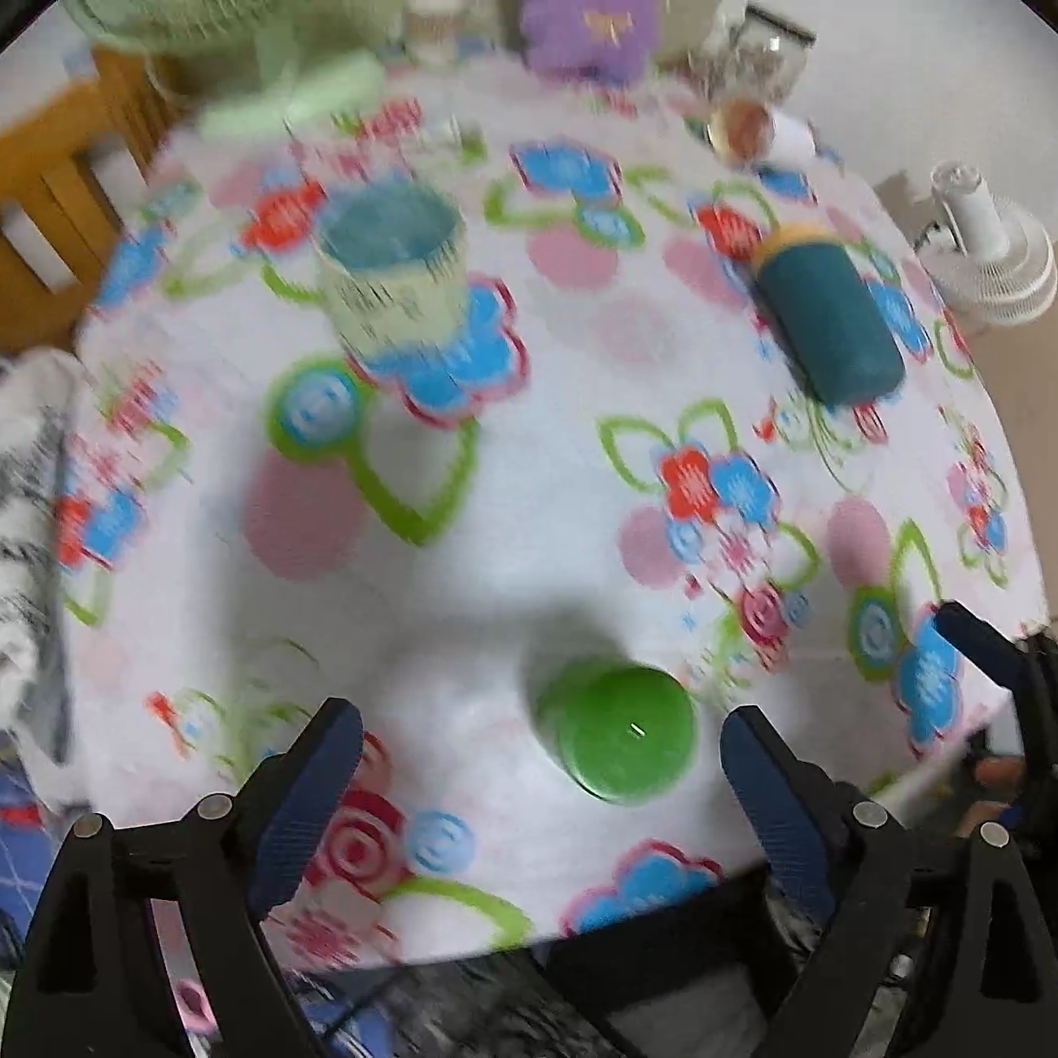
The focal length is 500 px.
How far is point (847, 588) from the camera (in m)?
0.238
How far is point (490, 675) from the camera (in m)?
0.201
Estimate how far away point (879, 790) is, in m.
0.221
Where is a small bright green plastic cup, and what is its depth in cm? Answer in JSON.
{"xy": [616, 725], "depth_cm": 16.0}
